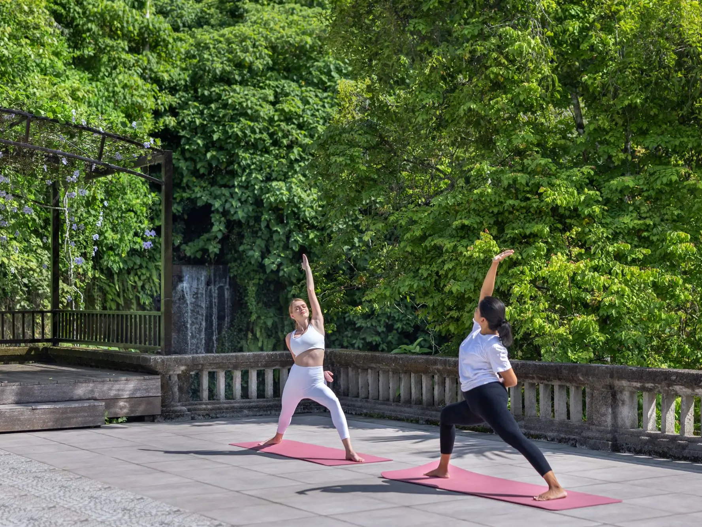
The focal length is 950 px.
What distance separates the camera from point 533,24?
13592 mm

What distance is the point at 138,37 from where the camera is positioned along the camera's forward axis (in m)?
27.1

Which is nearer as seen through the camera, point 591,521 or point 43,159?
point 591,521

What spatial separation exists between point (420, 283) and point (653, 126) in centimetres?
393

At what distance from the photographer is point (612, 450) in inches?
403

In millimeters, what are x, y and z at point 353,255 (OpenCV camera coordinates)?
(50, -175, 19985)

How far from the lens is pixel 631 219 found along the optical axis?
1246 centimetres

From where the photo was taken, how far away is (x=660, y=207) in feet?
42.4

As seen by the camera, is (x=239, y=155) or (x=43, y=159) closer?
(x=43, y=159)

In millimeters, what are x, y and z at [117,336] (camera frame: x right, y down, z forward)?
(-3748, 1165, 15246)

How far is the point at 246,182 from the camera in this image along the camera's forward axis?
26869 mm

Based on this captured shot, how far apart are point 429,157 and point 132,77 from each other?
1188cm

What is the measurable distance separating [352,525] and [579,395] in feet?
16.7

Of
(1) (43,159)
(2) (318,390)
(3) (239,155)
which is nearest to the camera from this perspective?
(2) (318,390)

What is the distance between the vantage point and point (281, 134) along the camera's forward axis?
26684 millimetres

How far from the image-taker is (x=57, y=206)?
57.1ft

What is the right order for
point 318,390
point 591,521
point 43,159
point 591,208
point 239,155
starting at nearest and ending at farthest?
point 591,521, point 318,390, point 591,208, point 43,159, point 239,155

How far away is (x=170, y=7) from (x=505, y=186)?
20098mm

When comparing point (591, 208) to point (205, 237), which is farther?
point (205, 237)

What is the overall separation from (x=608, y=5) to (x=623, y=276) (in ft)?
13.8

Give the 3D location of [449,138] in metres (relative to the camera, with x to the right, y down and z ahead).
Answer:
(1.54, -1.94, 14.75)

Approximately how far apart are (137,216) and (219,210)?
9.88 ft

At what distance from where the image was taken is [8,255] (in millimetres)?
20819
